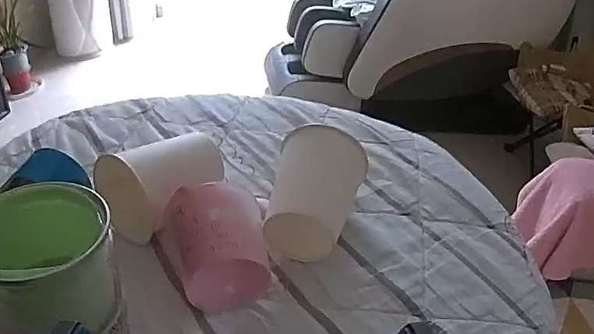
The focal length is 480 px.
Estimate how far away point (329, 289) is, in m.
0.325
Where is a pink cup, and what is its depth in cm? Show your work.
Position in the image: (212, 224)
Edge pixels: (207, 183), (227, 309)
Apparent size = sqrt((227 - 207)**2 + (309 - 183)**2) = 128 px
Physical size ~ 8.3 cm
Distance from the camera = focal length * physical size / apparent size = 480 * 8.3 / 128 = 31.1 cm
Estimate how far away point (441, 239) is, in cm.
36.0
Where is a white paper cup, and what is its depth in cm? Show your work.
Position in the image: (321, 168)
Edge pixels: (301, 261), (332, 126)
Apparent size = sqrt((332 - 301)**2 + (261 - 126)**2) = 139 px
Physical size ~ 10.4 cm
Distance from the camera = focal length * physical size / apparent size = 480 * 10.4 / 139 = 35.9 cm
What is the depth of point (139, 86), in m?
2.236
